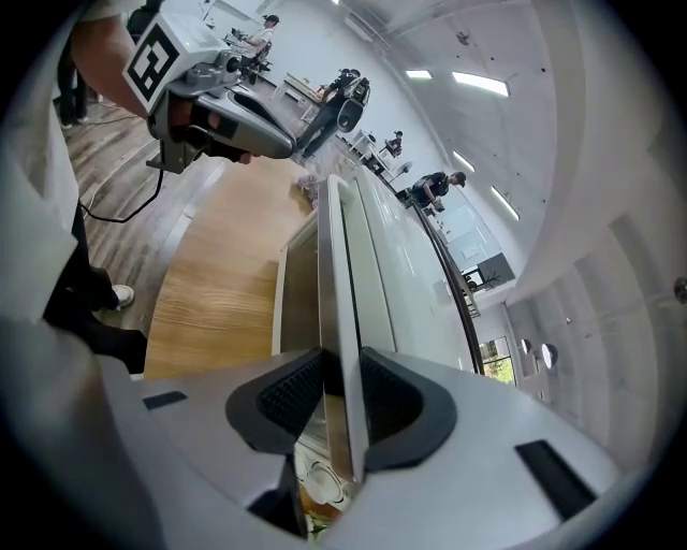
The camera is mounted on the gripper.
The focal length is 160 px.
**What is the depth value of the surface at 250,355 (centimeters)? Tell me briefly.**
The surface at 250,355 lies at roughly 24.5 centimeters from the camera.

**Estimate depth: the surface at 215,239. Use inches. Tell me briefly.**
The distance from the camera to the surface at 215,239 is 10.9 inches.

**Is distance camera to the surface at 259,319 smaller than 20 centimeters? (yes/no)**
no

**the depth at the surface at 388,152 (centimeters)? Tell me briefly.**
The z-distance from the camera to the surface at 388,152 is 302.6 centimeters.

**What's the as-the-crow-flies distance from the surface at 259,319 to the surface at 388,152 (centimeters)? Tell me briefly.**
Taking depth into account, the surface at 259,319 and the surface at 388,152 are 400.3 centimeters apart.

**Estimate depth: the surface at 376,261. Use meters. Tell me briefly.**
Looking through the camera, the surface at 376,261 is about 0.132 meters away.

